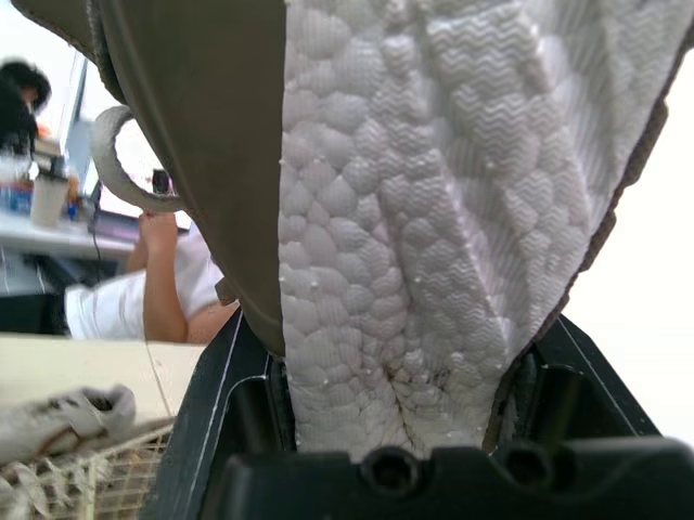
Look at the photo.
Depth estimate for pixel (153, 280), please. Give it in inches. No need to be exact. 39 in
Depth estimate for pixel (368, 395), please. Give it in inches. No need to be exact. 3 in
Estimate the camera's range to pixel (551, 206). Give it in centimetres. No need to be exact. 6 cm
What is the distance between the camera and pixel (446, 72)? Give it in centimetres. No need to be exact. 6 cm
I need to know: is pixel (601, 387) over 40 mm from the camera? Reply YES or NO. YES
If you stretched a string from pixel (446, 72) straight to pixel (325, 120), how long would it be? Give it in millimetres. 19 mm
